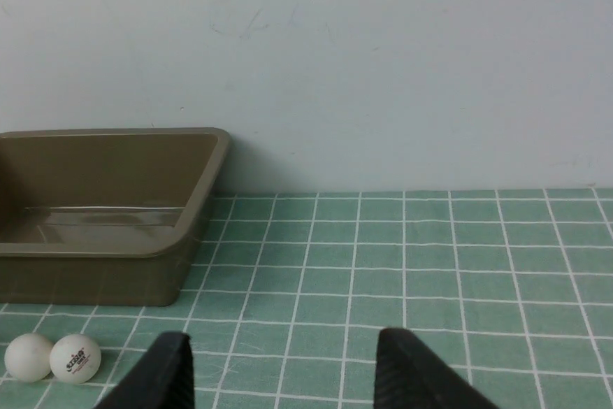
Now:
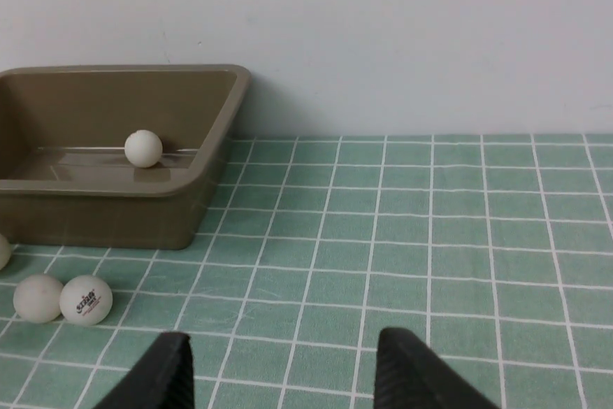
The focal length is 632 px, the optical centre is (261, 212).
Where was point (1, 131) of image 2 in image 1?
out of view
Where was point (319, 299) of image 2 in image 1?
[300, 352]
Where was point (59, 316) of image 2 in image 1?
[49, 374]
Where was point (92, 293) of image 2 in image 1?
[82, 352]
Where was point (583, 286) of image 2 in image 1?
[548, 335]
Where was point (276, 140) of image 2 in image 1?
[256, 197]
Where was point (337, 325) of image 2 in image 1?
[318, 377]
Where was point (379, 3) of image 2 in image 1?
[350, 72]
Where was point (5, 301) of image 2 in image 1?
out of view
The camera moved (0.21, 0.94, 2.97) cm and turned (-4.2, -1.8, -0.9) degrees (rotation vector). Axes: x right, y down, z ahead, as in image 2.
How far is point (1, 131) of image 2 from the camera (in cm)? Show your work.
Match in image 1: out of view, so can't triangulate
Estimated depth: about 70.4 cm
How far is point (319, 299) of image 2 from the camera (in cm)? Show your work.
Match in image 1: (300, 352)
Lens distortion: small
With the camera's turn undone = (300, 352) rotated by (4.2, 1.8, 0.9) degrees = (318, 305)
Disparity in y = 305 - 299 = 6 px, too small to triangulate
Estimated depth: about 50.4 cm
